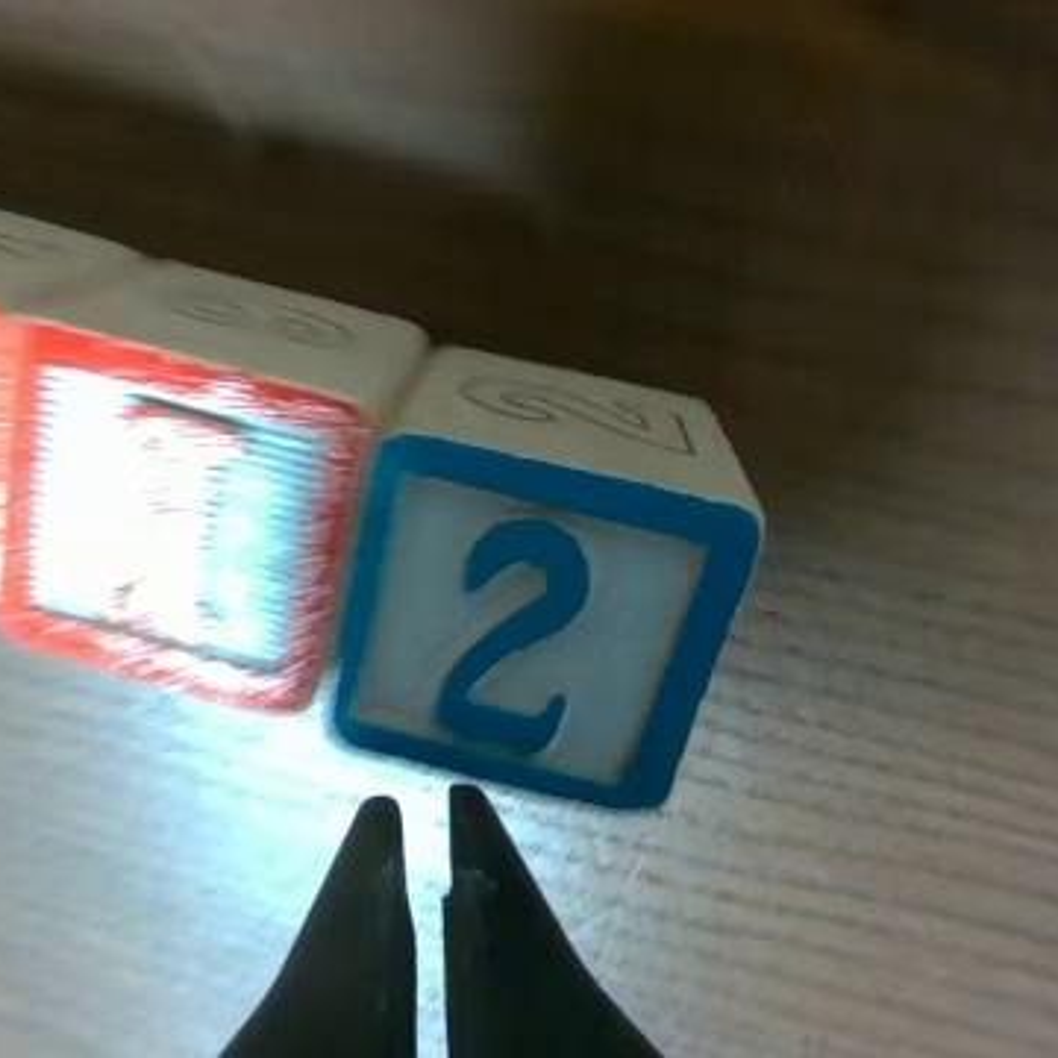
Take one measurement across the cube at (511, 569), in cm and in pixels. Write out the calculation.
True size ≈ 2.9 cm
Endpoints: (358, 533), (730, 621)
Apparent size = √((730 - 358)² + (621 - 533)²) = 382 px
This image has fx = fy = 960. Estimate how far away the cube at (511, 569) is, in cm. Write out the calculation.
Distance = focal length · true size / apparent size = 960 · 2.9 / 382 = 7.3 cm
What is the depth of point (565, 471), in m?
0.070
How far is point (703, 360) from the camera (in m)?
0.095
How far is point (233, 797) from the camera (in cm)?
12.6
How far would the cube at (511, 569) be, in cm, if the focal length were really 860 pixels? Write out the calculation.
Distance = focal length · true size / apparent size = 860 · 2.9 / 382 = 6.5 cm
